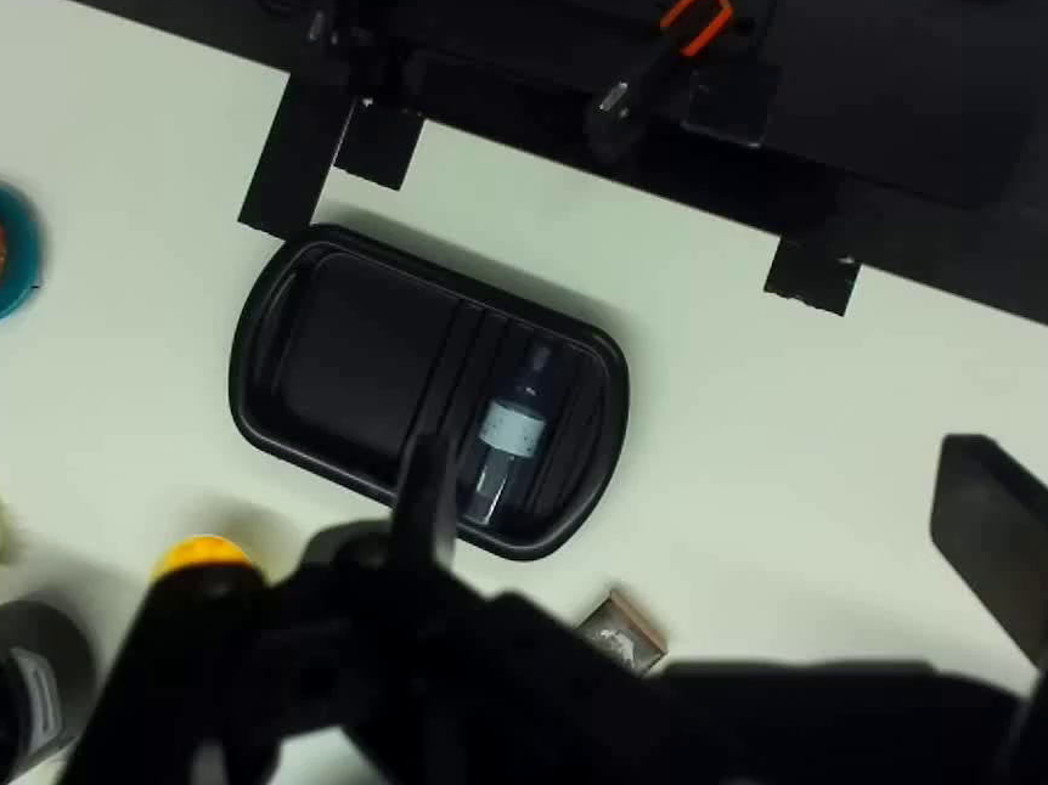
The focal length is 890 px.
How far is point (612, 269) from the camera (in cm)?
56.8
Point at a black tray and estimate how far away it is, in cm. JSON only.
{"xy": [382, 343], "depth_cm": 59.4}
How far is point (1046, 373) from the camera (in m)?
0.526
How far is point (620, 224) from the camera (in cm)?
56.7
